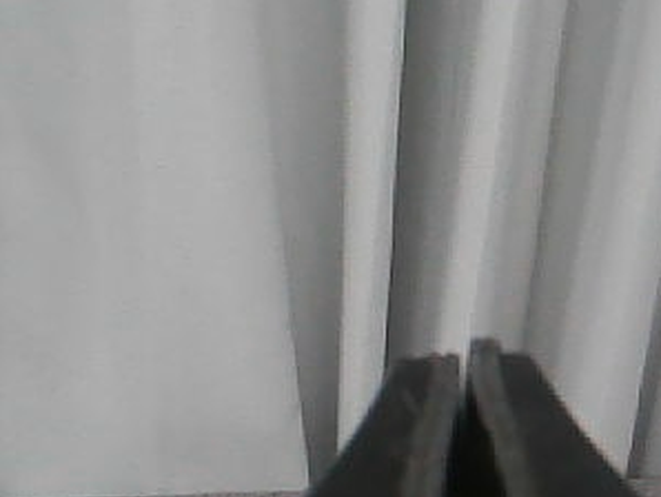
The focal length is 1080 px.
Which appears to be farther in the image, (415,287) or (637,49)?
(415,287)

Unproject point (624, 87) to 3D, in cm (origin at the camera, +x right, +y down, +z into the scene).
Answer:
(17.5, -9.6, 63.2)

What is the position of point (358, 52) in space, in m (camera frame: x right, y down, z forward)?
(0.015, -0.109, 0.600)

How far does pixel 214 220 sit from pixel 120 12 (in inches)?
4.91

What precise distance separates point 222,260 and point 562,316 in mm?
226

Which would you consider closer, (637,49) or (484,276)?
(637,49)

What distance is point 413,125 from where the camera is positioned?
65.7 centimetres

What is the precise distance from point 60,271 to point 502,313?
0.270 m

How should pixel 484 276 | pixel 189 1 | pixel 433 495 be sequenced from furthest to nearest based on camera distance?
pixel 484 276 → pixel 189 1 → pixel 433 495

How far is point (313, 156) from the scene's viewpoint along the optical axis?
0.640 meters

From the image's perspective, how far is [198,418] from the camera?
26.68 inches

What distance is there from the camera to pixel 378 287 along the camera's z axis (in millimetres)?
659

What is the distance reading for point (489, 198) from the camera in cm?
64.3

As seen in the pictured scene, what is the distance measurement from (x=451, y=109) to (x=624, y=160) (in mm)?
111

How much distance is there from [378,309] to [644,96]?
0.206 m

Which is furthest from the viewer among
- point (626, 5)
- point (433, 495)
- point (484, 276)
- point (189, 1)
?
point (484, 276)

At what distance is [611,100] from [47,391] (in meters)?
0.374

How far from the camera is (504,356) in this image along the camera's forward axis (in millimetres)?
117

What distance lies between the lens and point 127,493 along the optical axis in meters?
0.691

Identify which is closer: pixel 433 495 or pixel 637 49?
pixel 433 495

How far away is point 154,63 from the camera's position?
1.922ft

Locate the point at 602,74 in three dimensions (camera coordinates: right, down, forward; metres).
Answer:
(0.164, -0.105, 0.639)

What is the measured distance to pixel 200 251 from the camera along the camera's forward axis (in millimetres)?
633
